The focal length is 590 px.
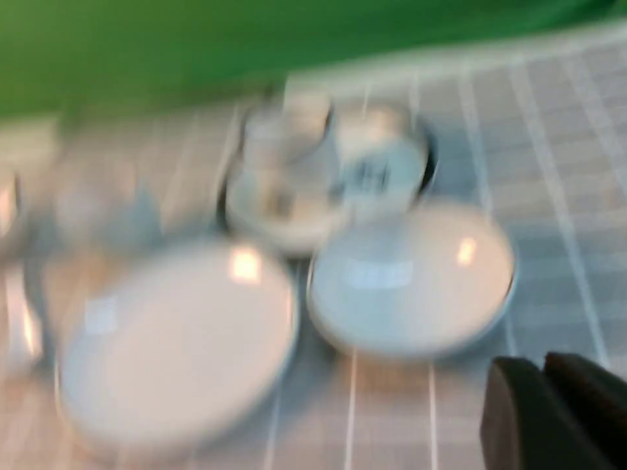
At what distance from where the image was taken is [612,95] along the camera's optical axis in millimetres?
502

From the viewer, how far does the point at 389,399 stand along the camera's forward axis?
358mm

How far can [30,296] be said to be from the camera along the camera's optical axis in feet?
1.721

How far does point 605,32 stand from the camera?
0.572 metres

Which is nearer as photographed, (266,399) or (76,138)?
(266,399)

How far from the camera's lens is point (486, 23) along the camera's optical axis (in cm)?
61.4

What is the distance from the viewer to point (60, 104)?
0.765 metres

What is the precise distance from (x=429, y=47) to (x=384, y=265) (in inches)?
12.69

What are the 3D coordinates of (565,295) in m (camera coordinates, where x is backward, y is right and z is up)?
(-0.376, 0.160, -0.038)

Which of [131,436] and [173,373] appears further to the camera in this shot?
[173,373]

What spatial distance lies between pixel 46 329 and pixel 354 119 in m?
0.326

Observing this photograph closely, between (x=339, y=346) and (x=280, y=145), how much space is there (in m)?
0.155

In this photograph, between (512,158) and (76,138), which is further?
(76,138)

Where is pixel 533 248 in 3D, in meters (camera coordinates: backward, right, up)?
(-0.410, 0.152, -0.009)

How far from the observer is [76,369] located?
0.425 metres

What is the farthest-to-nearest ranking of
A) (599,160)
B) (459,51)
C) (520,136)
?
(459,51) → (520,136) → (599,160)

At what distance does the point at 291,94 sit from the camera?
2.183 feet

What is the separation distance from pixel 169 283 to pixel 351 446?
0.676 feet

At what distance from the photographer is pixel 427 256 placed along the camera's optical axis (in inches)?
16.48

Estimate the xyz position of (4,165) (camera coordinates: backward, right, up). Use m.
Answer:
(-0.735, -0.378, 0.085)

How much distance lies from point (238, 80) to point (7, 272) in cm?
32.5

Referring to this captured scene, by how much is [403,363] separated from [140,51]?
1.645 feet

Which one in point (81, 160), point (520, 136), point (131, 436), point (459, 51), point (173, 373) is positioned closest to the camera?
point (131, 436)
